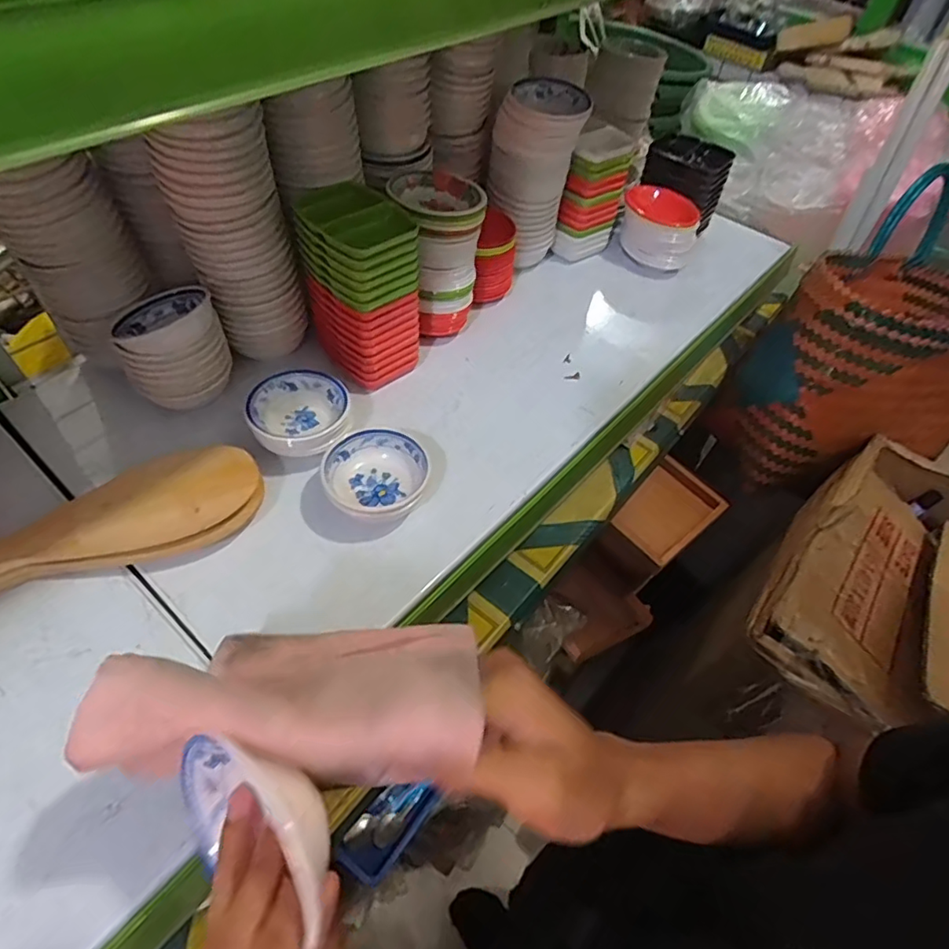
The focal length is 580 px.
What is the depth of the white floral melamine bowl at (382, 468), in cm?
49.4
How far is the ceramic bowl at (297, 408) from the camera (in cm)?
52.4
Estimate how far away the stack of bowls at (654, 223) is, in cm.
73.6
